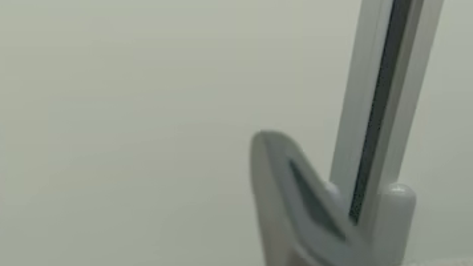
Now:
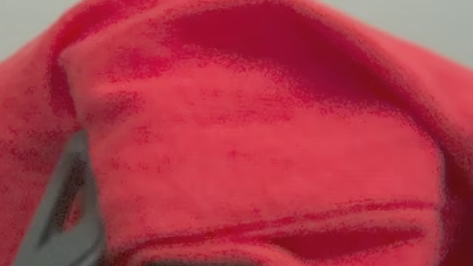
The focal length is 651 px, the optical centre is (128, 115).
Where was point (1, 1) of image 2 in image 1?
[159, 29]
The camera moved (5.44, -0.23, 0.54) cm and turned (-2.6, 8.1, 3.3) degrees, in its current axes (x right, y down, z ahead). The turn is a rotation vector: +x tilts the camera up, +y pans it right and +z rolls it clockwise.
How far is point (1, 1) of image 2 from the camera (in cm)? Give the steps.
In image 1: (159, 29)
Lens distortion: small
Corrected for the turn = (159, 29) rotated by (2.6, -8.1, -3.3) degrees = (61, -1)
Disparity in x = 61 − 1 = 60 px
Pixels from centre = 61 − 128 = -67 px
Depth = (focal length × move right − pixels from centre × move ahead) ÷ disparity = (651 × 5.44 − (-67) × 0.54) ÷ 60 = (3541.44 − (-36.18)) ÷ 60 = 3577.62 ÷ 60 = 59.6 cm
